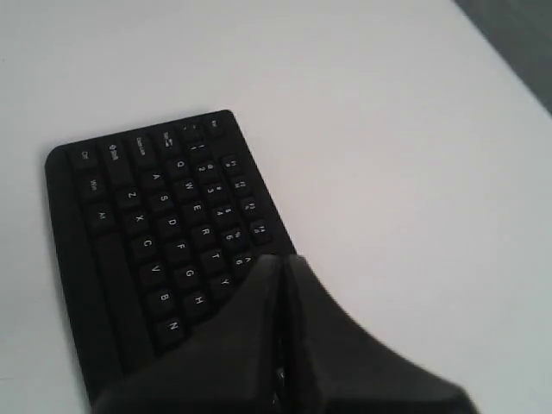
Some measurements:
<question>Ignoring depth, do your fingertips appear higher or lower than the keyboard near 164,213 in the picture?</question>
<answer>Lower</answer>
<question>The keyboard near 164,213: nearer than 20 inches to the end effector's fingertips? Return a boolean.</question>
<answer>True</answer>
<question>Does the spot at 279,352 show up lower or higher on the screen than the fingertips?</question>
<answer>Lower</answer>
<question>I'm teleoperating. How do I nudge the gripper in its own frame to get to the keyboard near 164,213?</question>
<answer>Left 3.0 inches, then down 1.7 inches, then forward 6.7 inches</answer>
